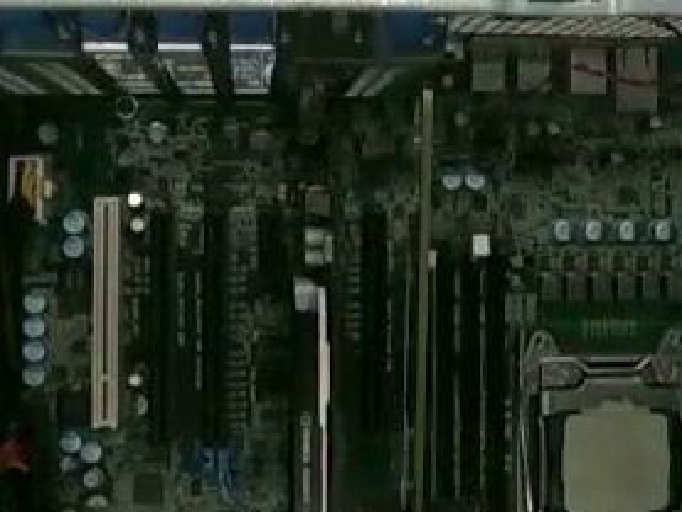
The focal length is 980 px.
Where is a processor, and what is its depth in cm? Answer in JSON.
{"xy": [614, 451], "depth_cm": 38.5}
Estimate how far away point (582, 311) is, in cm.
39.4
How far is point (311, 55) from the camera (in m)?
0.277
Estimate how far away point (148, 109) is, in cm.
38.0
